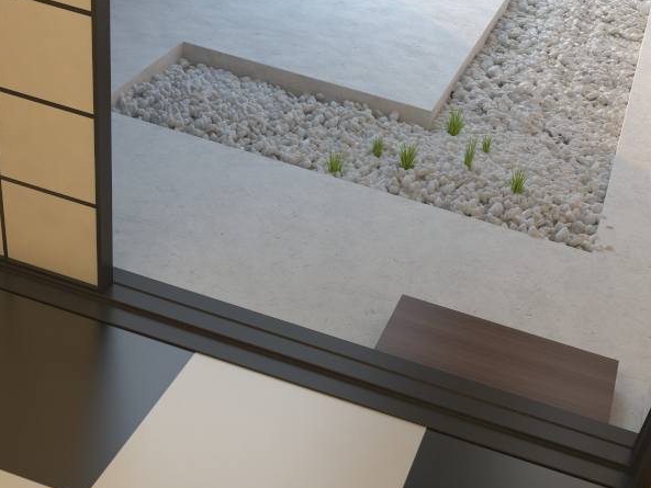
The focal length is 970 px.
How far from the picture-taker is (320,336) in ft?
9.08

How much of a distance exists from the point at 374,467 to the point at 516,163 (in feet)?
7.13

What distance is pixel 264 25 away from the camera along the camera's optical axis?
4.93m

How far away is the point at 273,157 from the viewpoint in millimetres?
3951

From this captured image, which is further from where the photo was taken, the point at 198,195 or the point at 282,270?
the point at 198,195

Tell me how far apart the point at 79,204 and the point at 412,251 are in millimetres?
1270

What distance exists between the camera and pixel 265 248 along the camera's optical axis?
337 centimetres

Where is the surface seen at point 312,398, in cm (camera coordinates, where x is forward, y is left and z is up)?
(255, 4, -41)

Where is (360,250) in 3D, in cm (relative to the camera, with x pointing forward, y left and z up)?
(344, -12, -2)

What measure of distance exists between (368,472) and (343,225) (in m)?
1.38

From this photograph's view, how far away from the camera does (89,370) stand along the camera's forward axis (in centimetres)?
253

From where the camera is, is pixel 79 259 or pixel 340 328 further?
pixel 340 328

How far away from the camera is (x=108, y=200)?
8.74 feet

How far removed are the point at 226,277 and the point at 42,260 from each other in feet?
2.02

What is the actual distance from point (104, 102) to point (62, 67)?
127 mm

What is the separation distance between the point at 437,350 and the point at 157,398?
2.80ft

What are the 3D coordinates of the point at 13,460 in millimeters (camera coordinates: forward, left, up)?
(2235, 722, -501)

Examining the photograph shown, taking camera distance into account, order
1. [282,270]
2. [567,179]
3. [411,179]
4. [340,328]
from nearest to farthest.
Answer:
[340,328]
[282,270]
[411,179]
[567,179]

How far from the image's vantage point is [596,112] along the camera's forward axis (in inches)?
191

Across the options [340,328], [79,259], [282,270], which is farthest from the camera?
[282,270]

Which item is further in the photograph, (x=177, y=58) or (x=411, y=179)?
(x=177, y=58)

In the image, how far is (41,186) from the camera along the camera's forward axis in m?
2.69

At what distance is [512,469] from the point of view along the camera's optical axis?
2.41m
